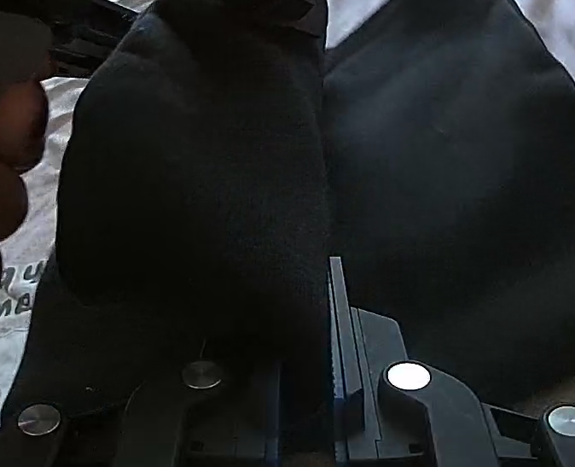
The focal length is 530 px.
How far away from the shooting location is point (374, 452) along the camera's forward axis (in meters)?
0.07

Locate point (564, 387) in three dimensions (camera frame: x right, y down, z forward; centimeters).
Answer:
(6.9, 4.2, 11.6)

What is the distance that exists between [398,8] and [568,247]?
0.17m

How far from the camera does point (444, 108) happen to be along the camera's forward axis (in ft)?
0.60

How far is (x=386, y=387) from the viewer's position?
0.263 ft

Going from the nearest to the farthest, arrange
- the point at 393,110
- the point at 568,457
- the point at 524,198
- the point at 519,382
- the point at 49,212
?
the point at 568,457
the point at 519,382
the point at 524,198
the point at 393,110
the point at 49,212

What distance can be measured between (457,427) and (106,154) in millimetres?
72

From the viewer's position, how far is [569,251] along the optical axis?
126mm

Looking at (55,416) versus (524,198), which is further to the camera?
(524,198)

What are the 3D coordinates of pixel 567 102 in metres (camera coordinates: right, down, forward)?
(0.088, -0.038, 0.144)

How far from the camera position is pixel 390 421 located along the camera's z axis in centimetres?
7.7

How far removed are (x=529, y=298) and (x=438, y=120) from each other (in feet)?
0.26

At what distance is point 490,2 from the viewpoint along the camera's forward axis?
0.654 feet

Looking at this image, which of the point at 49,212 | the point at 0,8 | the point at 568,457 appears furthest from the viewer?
the point at 49,212

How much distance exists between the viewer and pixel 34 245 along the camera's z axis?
35.1 cm

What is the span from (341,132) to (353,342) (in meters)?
0.14

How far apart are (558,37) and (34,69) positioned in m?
0.21

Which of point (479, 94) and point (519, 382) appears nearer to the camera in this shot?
point (519, 382)

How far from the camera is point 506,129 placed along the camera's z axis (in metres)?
0.16

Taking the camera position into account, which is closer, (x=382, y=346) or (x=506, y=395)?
(x=382, y=346)

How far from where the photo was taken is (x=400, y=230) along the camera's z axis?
162mm

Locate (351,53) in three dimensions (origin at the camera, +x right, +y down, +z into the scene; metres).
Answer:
(0.033, -0.092, 0.257)
